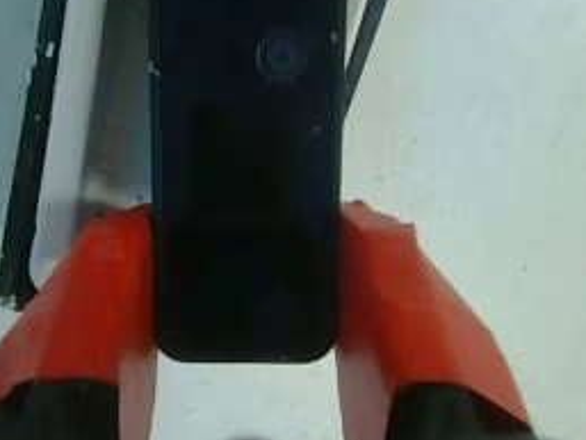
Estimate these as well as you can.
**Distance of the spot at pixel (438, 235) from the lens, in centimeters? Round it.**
15 centimeters

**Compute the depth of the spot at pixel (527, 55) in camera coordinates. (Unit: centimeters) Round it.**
14 centimeters

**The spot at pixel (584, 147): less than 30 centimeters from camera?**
Yep

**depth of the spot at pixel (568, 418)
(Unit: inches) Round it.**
7 inches

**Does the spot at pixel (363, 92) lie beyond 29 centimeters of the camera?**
Nope

